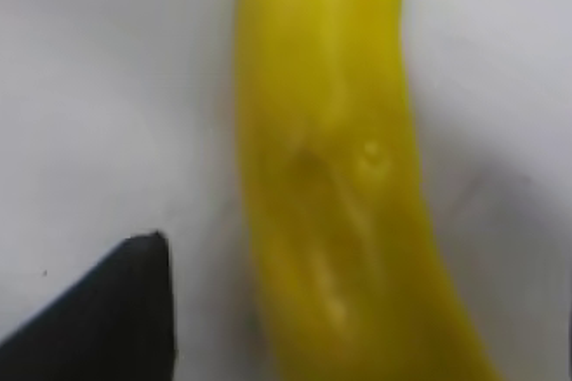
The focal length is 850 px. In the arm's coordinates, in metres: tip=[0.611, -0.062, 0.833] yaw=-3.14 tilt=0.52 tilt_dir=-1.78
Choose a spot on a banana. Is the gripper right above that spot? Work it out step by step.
Banana: at (320, 134)
Where the gripper would land: (356, 301)
Error right in the image ≈ -0.006 m
Error up in the image ≈ 0.028 m
Image right, in the arm's axes = (cos(yaw), sin(yaw)) = (cos(-3.14), sin(-3.14)) = (-1.000, -0.002)
Image up, in the arm's axes = (-sin(yaw), cos(yaw)) = (0.002, -1.000)
Move = error right × image right + error up × image up = -0.006 × (-1.000, -0.002) + 0.028 × (0.002, -1.000) = (0.006, -0.028) m
Goal = tip + move = (0.611, -0.062) + (0.006, -0.028) = (0.617, -0.090) m
Length of the move = √(0.006² + (-0.028)²) = 0.029 m
Lined up (within 0.02 m)? 0.029 ≥ 0.02, so no
